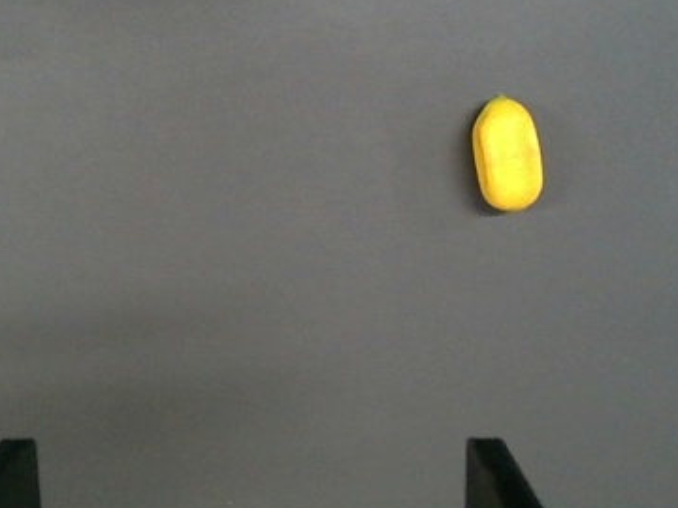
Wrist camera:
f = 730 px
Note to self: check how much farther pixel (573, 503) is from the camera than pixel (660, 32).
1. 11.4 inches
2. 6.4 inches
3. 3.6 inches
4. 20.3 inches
3
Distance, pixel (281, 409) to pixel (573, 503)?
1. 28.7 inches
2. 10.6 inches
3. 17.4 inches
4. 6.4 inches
2
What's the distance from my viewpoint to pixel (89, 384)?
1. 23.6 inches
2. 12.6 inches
1
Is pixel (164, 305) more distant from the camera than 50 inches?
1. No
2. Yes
1
